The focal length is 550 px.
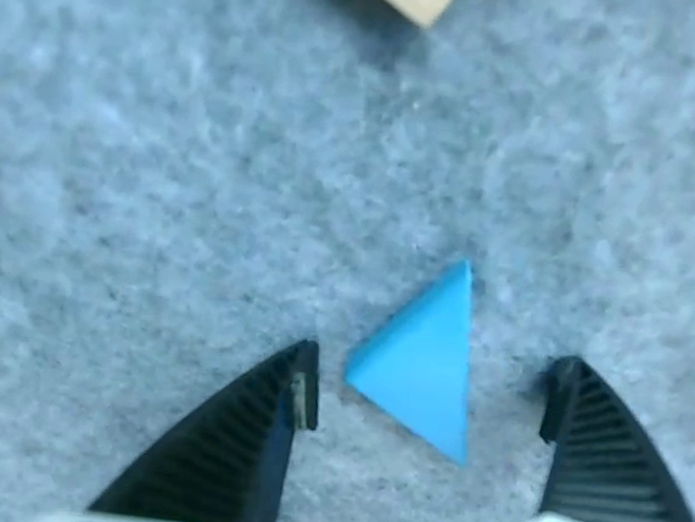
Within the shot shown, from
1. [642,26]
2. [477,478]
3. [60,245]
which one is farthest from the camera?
[477,478]

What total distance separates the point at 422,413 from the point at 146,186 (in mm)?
67

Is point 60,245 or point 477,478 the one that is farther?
point 477,478

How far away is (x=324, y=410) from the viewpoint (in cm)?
12.3

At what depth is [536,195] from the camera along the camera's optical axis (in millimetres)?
98

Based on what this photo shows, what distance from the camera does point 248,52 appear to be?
0.292ft

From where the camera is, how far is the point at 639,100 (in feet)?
0.294

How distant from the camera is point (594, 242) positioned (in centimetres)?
10.1

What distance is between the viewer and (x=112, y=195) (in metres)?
0.101

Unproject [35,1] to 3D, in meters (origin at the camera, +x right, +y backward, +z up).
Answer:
(-0.049, -0.087, 0.041)

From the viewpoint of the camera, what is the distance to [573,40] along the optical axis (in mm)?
86

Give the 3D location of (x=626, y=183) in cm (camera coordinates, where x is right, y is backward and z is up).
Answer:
(4.9, -9.6, 1.4)

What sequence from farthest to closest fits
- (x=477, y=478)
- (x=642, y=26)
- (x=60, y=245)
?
(x=477, y=478) > (x=60, y=245) > (x=642, y=26)

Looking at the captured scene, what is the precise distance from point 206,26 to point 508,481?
0.379 feet

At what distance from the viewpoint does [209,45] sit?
0.089 meters

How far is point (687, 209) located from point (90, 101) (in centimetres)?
10.6

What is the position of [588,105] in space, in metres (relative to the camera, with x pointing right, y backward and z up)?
(0.040, -0.090, 0.026)

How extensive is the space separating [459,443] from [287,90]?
75 millimetres

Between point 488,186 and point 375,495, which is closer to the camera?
point 488,186

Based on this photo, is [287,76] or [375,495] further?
[375,495]

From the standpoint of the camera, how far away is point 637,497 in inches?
3.18

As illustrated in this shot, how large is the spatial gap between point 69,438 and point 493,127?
11.7 cm

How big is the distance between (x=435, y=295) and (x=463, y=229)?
0.013 meters
